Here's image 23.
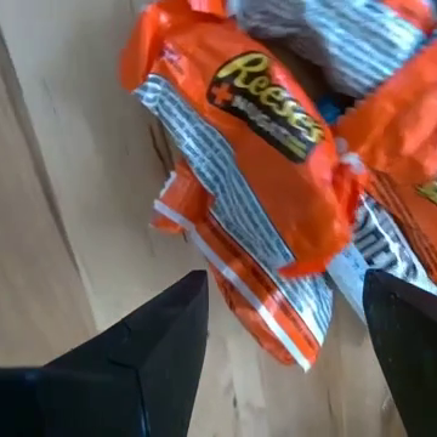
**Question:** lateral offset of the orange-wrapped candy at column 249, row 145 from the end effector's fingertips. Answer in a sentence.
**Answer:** Laterally, the orange-wrapped candy at column 249, row 145 lies away from the gripper tips by 1.2 cm left.

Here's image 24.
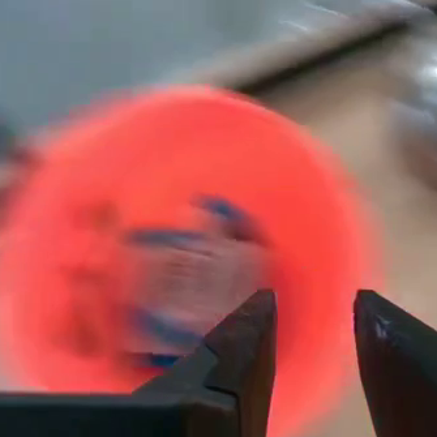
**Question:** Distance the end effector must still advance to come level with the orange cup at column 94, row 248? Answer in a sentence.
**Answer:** Measured along the approach axis, the fingertips are short of the orange cup at column 94, row 248 by 11.8 cm.

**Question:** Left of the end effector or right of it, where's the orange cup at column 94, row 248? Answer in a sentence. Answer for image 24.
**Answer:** To line up with the orange cup at column 94, row 248, the gripper must shift left.

